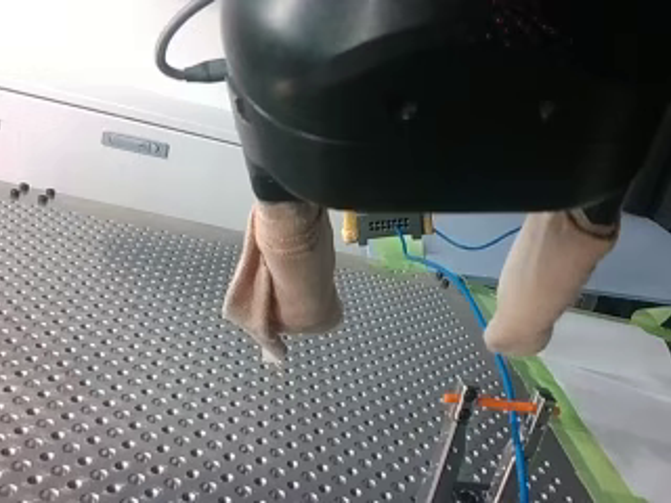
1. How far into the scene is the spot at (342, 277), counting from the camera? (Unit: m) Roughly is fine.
0.77 metres
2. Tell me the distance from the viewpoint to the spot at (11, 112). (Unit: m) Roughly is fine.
1.19 metres
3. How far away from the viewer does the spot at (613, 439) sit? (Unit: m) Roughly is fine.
0.55 metres
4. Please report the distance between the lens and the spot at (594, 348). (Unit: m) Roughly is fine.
0.76 metres
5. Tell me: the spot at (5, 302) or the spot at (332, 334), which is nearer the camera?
The spot at (5, 302)
